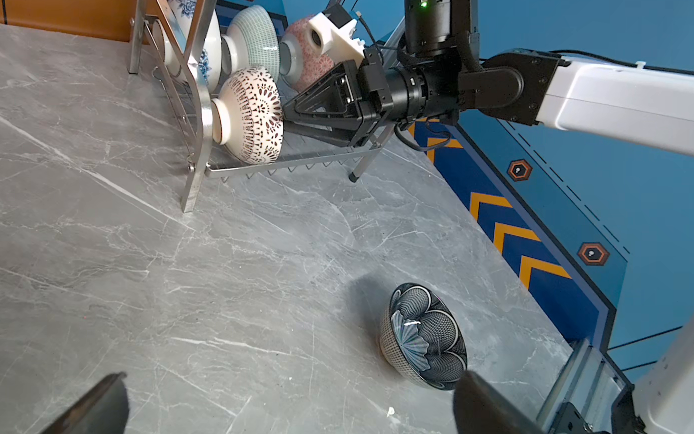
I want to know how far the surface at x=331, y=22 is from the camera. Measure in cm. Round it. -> The depth is 37 centimetres.
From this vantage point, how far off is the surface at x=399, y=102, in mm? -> It's roughly 369 millimetres from the lens.
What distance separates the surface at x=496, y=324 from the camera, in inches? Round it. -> 24 inches or so.
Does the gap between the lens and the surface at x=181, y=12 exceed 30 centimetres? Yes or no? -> yes
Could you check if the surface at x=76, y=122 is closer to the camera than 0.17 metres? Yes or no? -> no
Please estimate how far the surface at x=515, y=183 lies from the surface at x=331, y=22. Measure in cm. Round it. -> Around 59 centimetres, point to point.
